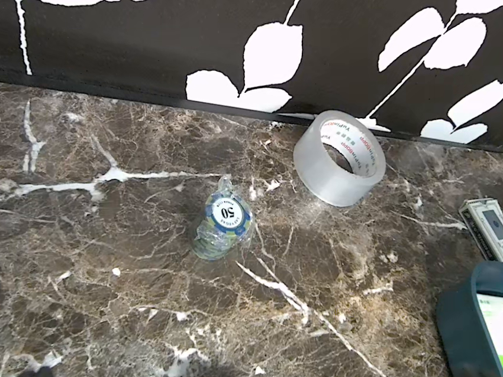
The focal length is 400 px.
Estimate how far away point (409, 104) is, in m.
0.589
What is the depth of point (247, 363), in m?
0.319
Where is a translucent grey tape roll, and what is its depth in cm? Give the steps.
Pixel: (338, 185)
Endpoints: (307, 128), (369, 190)
Size in the image = sqrt((369 - 307)^2 + (190 - 128)^2) = 88 px
Real size: about 9.3 cm
Distance from the camera = focal length * real size / size in the image = 400 * 9.3 / 88 = 42.3 cm
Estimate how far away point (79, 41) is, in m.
0.386
